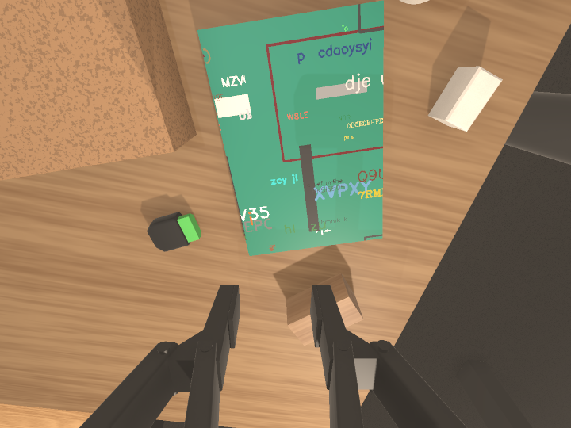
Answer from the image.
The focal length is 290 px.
| required lateral move for the plug | Left. |
| fingertip plane to the box at (86, 85) | 6.5 centimetres. |
| depth to the block at (465, 97) | 19.9 centimetres. |
| gripper advance to level with the block at (303, 303) | 10.6 centimetres. |
| fingertip closer (the spot at pixel (321, 381) or the book) | The book. |
| pre-approach end effector alignment for the block at (465, 97) | 13.0 centimetres to the right, 8.7 centimetres up. |
| tool-frame planar TCP move to the box at (86, 85) | 10.3 centimetres to the left, 9.6 centimetres up. |
| tool-frame planar TCP move to the block at (303, 303) | 2.5 centimetres to the right, 10.2 centimetres down. |
